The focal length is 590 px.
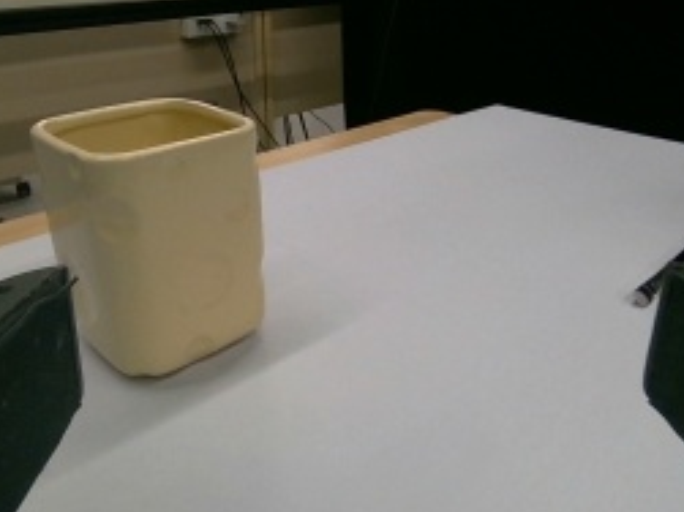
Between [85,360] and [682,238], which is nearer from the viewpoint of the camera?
[85,360]

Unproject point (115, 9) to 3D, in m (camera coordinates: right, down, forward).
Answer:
(-0.434, -0.473, 1.095)

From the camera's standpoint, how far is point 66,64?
136.5cm

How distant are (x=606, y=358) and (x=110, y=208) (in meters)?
0.24

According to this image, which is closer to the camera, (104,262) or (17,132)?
(104,262)

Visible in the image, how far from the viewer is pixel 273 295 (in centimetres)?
34.1

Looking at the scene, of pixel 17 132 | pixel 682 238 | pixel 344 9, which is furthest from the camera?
pixel 344 9

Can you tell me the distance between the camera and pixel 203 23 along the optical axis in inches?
61.38

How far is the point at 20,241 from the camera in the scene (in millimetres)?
396

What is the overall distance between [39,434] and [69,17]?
1.17 metres

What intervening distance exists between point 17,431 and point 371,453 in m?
0.18

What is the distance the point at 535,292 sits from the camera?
34.9cm

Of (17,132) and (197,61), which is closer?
(17,132)

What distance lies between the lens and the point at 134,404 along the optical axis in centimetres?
25.6

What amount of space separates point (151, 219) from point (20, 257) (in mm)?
198

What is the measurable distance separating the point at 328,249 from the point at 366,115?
1.36 m

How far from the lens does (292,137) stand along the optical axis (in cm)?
206.2

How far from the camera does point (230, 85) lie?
1.72 meters

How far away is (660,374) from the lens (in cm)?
9.1

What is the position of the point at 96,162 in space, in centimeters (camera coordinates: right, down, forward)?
(-9.1, -3.5, 21.3)

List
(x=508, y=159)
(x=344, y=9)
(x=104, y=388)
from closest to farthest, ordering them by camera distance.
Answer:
1. (x=104, y=388)
2. (x=508, y=159)
3. (x=344, y=9)

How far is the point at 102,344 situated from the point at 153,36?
4.665 ft

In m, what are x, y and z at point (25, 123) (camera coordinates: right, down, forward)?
(-0.754, -0.316, 1.350)
